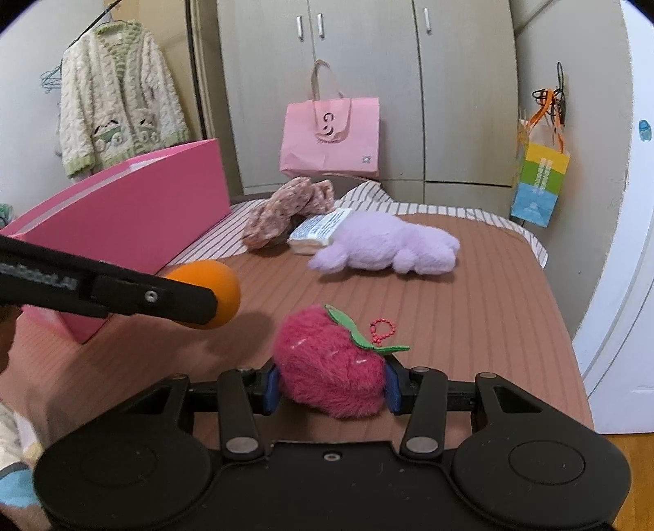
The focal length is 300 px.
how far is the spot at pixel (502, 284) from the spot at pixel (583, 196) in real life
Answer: about 19.2 inches
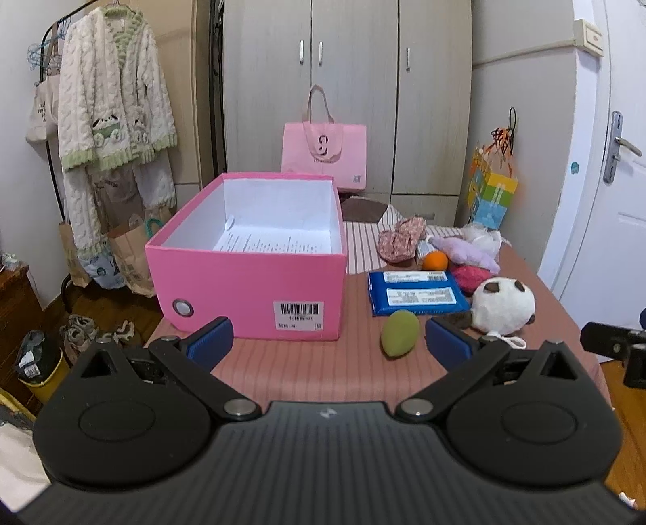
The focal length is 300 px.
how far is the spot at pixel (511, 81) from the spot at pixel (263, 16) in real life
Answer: about 37.9 inches
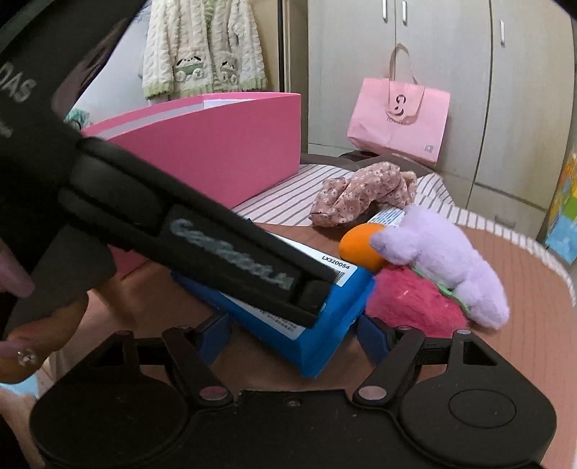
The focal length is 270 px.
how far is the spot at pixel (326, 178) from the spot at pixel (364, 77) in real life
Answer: about 29.6 inches
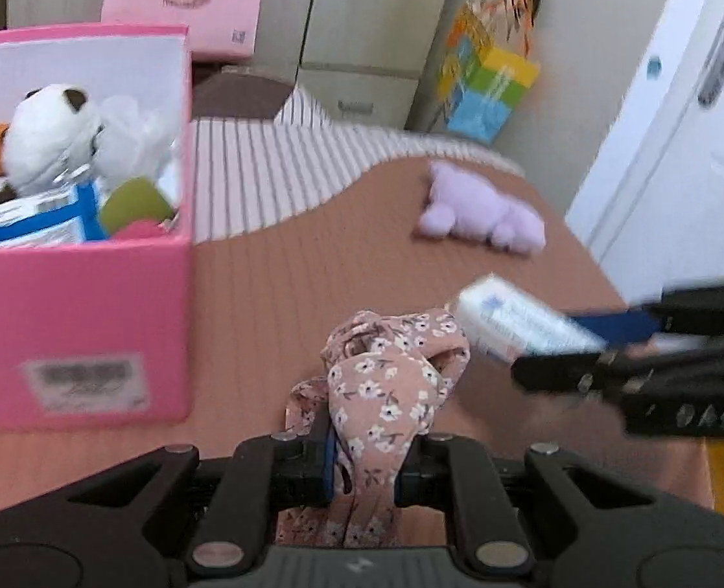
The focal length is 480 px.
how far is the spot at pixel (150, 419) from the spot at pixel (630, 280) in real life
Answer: about 40.3 inches
